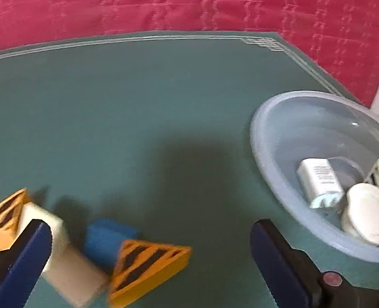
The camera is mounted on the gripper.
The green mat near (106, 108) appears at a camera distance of 12in.
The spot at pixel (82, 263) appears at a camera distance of 6in.
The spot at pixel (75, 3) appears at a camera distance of 17in.
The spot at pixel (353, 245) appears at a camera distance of 7in.
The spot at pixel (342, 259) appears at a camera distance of 8in.
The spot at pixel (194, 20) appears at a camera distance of 20in.
